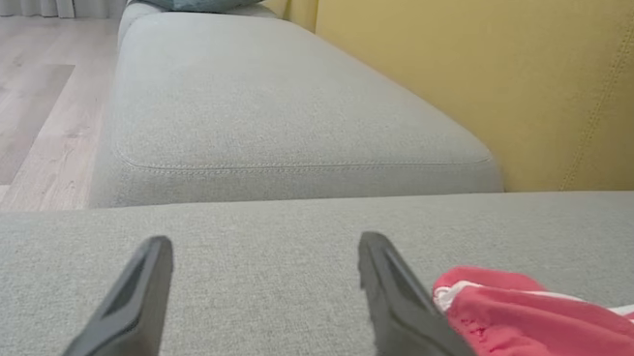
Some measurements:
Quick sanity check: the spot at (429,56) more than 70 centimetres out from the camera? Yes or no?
yes

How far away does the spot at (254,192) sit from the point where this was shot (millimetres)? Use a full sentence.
The distance between the lens and the spot at (254,192) is 559 millimetres.

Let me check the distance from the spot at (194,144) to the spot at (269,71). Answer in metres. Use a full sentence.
The spot at (269,71) lies at a distance from the spot at (194,144) of about 0.320 metres.

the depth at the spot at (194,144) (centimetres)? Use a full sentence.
Measured from the camera, the spot at (194,144) is 56.8 centimetres away.

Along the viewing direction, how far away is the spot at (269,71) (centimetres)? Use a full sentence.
Measured from the camera, the spot at (269,71) is 84.5 centimetres away.

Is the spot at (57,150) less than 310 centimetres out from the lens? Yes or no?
yes

